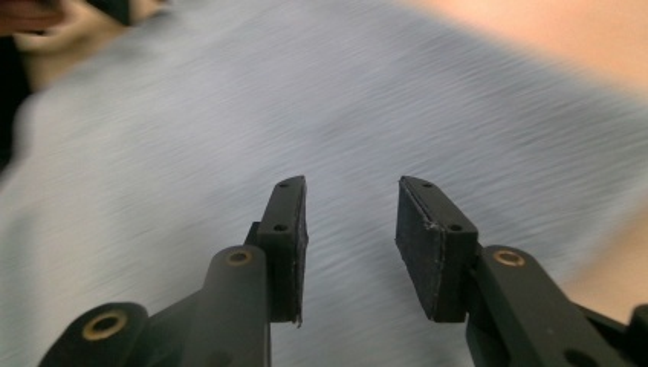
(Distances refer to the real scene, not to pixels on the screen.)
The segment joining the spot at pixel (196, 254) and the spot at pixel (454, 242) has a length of 0.138 metres.
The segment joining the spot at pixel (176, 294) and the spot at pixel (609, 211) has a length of 0.195 metres.
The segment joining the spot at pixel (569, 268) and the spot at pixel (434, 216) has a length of 0.087 metres.
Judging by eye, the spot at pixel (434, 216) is 0.080 metres from the camera.
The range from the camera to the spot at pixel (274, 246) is 0.074 metres.
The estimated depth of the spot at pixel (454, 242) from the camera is 0.073 metres.
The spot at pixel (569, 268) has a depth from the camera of 0.127 metres.
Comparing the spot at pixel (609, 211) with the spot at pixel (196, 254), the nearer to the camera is the spot at pixel (609, 211).
